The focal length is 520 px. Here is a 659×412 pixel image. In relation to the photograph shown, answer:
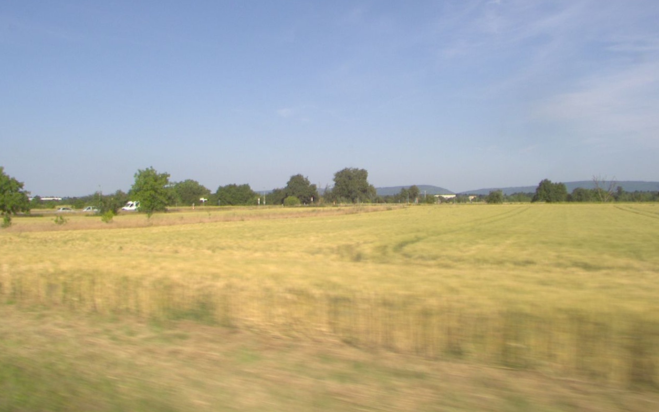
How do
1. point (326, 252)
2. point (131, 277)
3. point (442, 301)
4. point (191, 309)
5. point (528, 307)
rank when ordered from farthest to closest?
point (326, 252) → point (131, 277) → point (191, 309) → point (442, 301) → point (528, 307)

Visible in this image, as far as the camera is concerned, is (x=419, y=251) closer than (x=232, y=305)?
No

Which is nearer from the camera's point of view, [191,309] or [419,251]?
[191,309]

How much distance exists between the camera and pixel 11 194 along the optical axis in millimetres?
69290

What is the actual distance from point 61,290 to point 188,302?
3053 millimetres

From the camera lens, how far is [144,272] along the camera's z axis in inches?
335

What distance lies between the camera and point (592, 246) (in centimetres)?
1822

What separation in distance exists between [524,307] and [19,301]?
8291 mm

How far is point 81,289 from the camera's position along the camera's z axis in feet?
29.9

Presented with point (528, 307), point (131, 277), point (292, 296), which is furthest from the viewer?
point (131, 277)

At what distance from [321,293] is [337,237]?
16542 millimetres

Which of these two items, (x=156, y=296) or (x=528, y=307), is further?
(x=156, y=296)

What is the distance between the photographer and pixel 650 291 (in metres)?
8.20

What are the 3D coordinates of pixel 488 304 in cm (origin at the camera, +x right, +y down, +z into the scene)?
(178, 106, 587)

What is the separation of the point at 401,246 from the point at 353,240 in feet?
6.55

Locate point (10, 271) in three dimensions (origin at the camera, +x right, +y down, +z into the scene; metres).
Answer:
(-6.25, 1.24, 9.85)

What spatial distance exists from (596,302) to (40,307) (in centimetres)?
825

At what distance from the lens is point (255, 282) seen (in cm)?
750

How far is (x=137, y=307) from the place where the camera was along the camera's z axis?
8.07 m

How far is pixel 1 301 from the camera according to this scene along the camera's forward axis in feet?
29.8

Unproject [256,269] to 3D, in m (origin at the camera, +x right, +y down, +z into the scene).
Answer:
(-1.34, 1.11, 9.33)

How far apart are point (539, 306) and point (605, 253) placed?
1186 centimetres

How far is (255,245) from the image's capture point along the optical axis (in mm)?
19087
